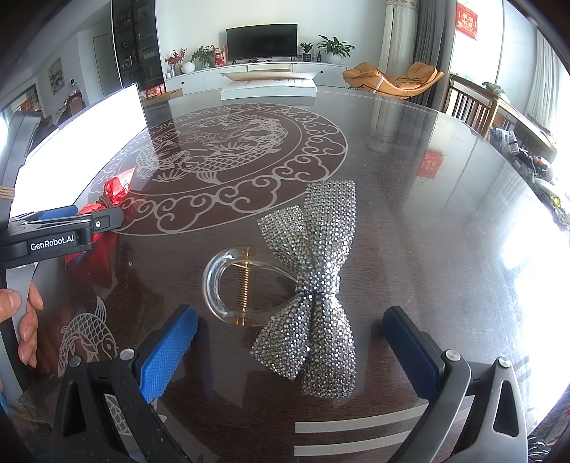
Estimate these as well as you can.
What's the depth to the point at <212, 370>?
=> 9.5 cm.
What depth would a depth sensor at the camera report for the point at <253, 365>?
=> 9.8 cm.
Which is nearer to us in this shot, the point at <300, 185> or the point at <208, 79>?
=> The point at <300, 185>.
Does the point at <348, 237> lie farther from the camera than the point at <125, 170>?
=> No.
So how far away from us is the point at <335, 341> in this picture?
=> 6.9 cm.
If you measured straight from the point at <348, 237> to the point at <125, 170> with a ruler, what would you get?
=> 28.9 cm.
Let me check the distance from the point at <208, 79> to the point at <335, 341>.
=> 311.9 cm.
